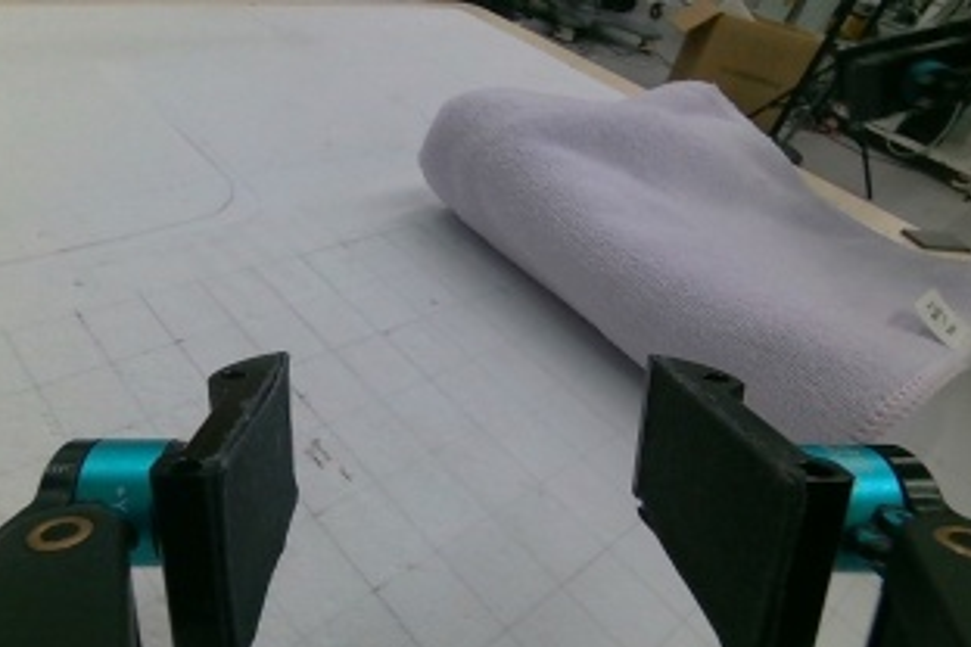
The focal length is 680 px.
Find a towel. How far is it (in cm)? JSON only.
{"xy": [642, 200], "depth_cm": 24.7}
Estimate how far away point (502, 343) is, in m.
0.230
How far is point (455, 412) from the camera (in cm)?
20.1
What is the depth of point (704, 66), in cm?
247.0
